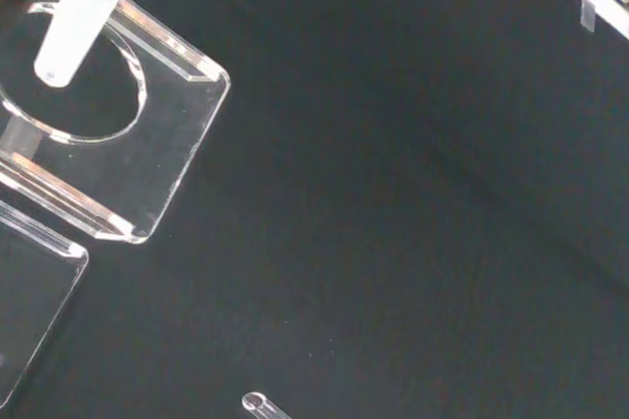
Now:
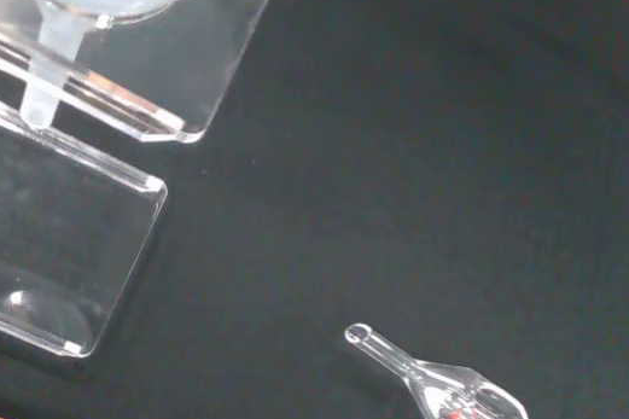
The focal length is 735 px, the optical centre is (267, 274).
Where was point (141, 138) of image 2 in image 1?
[95, 235]
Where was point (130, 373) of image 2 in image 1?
out of view
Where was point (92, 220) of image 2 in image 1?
[15, 280]
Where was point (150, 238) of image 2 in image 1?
[69, 301]
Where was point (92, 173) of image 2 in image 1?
[18, 235]
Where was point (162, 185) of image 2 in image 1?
[84, 252]
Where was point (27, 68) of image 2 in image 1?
[2, 171]
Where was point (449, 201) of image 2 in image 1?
[341, 285]
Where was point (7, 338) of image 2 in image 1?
out of view
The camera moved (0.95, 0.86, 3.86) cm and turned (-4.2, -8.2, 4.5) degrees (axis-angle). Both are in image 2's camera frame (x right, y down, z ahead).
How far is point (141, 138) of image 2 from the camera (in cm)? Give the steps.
Same point in image 1: (95, 235)
Lens distortion: small
With the camera's turn undone = (95, 235) rotated by (4.2, 8.2, -4.5) degrees = (198, 191)
Shift in x = 198 - 141 = 57 px
Pixels from centre = 198 - 267 = -69 px
Depth = (focal length * move right - pixels from centre * move ahead) / shift = (735 * 0.95 - (-69) * 3.86) / 57 = (698.25 - (-266.34)) / 57 = 964.59 / 57 = 16.9 cm
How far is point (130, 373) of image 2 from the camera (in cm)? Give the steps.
Same point in image 1: out of view, so can't triangulate
Depth ~ 33.4 cm
